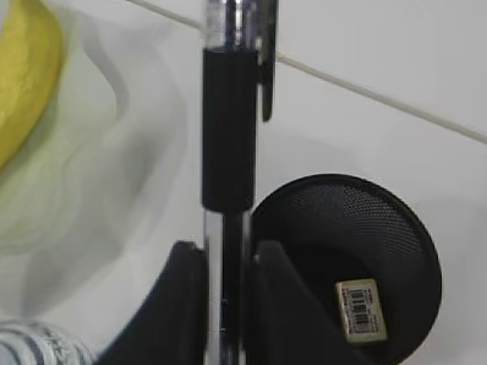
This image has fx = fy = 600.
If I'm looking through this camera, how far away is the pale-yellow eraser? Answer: 0.323 meters.
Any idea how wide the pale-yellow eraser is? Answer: 0.022 meters.
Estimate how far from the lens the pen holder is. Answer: 0.281 meters.
